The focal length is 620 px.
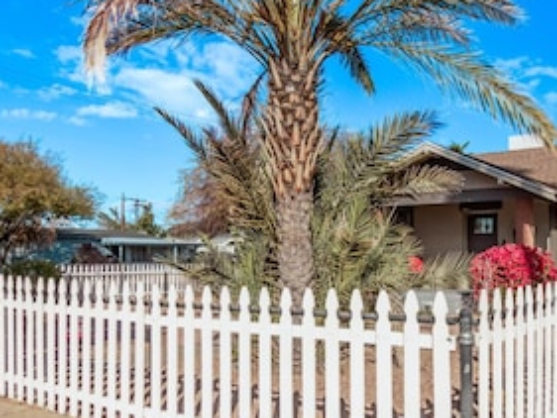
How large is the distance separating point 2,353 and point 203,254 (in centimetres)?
282

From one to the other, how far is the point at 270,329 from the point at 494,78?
441 cm

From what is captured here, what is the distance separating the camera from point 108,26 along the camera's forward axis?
6247mm

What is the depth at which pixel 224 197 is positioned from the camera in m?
8.55

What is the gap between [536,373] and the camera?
4.00 meters

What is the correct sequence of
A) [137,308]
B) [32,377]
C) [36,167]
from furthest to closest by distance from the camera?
[36,167] → [32,377] → [137,308]

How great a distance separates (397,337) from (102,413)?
3.03 m

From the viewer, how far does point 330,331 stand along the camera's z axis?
155 inches

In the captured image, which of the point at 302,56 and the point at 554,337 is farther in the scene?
the point at 302,56

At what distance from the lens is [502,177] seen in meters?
13.7

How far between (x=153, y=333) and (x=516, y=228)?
39.4ft

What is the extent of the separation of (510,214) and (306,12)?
10.8m

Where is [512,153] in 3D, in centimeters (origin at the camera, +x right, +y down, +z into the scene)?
(812, -195, 2049)

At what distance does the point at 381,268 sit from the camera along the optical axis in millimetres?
8238

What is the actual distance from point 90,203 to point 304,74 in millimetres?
21985

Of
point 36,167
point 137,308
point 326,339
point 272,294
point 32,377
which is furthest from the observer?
point 36,167

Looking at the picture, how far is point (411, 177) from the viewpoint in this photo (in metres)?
9.55

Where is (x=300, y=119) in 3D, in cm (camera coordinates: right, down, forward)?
(28, -96, 688)

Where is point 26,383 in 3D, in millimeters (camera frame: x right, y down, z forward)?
(-2356, 1697, 6312)

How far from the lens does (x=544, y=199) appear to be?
1397 cm

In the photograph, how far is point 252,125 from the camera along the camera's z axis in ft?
32.4

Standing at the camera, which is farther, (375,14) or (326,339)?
(375,14)
